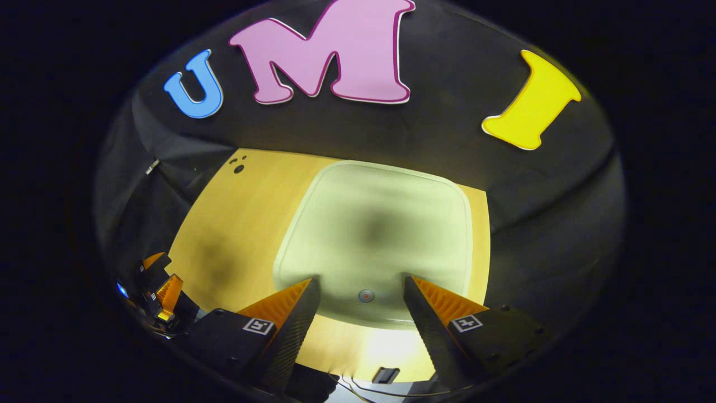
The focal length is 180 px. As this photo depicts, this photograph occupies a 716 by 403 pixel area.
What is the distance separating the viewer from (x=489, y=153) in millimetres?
320

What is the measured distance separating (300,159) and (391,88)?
0.438m

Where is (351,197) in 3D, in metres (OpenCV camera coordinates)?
(-0.009, -0.013, 0.213)

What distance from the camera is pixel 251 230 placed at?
496 mm

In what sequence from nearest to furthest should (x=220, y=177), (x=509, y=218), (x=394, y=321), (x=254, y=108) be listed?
1. (x=394, y=321)
2. (x=254, y=108)
3. (x=509, y=218)
4. (x=220, y=177)

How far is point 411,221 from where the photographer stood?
0.194 m

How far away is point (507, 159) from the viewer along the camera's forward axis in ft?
1.005

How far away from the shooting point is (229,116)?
391 mm

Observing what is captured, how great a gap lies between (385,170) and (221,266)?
602 millimetres

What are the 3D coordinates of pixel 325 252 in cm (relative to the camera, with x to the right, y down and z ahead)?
(-3.4, 5.2, 17.7)

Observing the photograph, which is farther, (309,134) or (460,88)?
(309,134)

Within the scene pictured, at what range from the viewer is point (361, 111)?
331 mm

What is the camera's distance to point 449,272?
0.522ft

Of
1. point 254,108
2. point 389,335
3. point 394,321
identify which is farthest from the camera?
point 254,108

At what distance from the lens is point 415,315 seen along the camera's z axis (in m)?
0.106

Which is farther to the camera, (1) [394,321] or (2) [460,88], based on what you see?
(2) [460,88]

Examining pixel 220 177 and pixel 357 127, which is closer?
pixel 357 127

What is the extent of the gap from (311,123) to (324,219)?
0.342m

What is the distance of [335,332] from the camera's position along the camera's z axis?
11.49 inches

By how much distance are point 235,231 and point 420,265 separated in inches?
23.17

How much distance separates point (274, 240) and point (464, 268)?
46.8cm

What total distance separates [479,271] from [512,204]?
0.963 ft

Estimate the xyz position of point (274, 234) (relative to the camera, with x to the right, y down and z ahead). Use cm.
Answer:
(-24.2, 9.1, 47.6)
